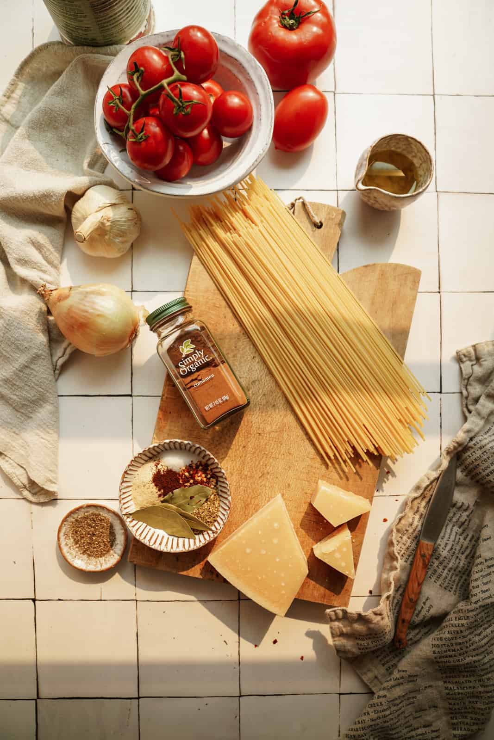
How wide does the cheese chunk at <264, 558> measure (inches)? A rough figure will do.
Around 3in, I'd say.
the dry spaghetti bundle at <308, 326> how wide
I need it in inches. A rough figure will do.
It measures about 4in.
What's the depth to the small ceramic dish with ground spice at <171, 496> (inches)? A rough figure will do.
Looks like 24in.
How wide must the gripper open to fit around the spice jar at <196, 363> (inches)? A rough figure will do.
Something like 2in.
How wide is the small ceramic dish with ground spice at <171, 496> from the gripper's point of view (inches)? A rough figure will do.
roughly 4in
width of the bowl of cherry tomatoes at <184, 113> (inches)? A rough figure will do.
My estimate is 6in.
